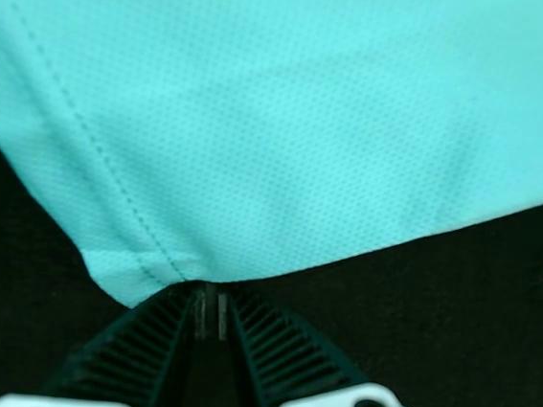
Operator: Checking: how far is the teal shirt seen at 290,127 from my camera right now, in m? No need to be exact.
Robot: I'd estimate 0.11 meters.
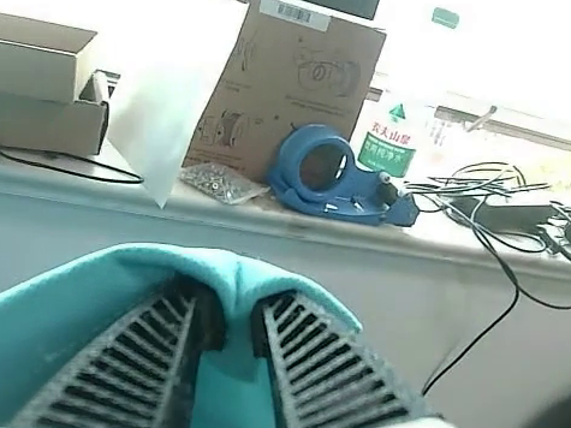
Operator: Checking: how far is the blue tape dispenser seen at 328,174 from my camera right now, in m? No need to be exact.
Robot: I'd estimate 0.53 meters.
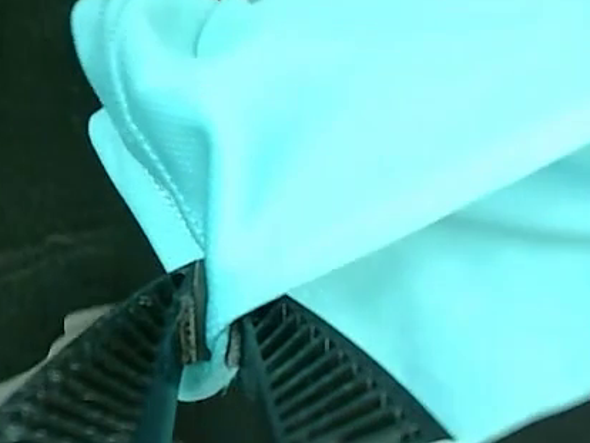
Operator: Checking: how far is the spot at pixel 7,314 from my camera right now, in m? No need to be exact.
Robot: I'd estimate 0.21 meters.
